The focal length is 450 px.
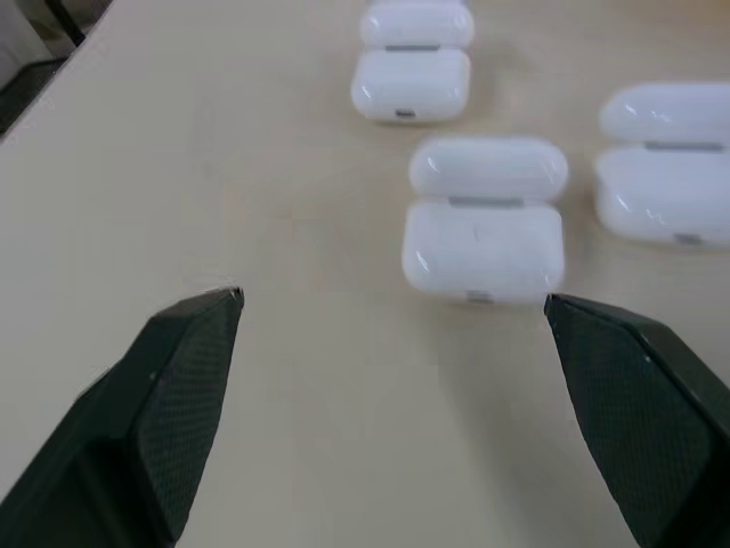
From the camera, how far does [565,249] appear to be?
15.3 cm

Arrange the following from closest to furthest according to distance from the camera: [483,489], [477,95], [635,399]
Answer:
1. [635,399]
2. [483,489]
3. [477,95]

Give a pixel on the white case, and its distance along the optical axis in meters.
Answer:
(484, 231), 0.136 meters

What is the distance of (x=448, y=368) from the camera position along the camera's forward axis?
135 millimetres

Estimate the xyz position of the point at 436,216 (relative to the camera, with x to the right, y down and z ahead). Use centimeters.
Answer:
(2.3, -1.9, 14.1)

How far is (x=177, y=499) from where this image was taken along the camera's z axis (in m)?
0.07

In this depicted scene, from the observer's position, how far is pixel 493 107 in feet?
0.64

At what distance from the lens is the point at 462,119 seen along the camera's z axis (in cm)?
19.4

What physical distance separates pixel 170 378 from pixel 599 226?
0.15 metres

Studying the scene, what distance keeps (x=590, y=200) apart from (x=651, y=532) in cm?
12.5

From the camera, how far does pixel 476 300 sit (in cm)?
13.6

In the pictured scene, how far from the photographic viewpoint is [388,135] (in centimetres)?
19.4

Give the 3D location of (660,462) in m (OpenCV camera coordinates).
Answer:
(0.042, 0.027, 0.063)

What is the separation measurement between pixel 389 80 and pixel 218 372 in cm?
14.4

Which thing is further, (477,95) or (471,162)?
(477,95)

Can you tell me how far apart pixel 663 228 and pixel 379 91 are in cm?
11.5

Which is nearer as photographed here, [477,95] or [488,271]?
[488,271]

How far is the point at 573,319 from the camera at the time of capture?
90mm
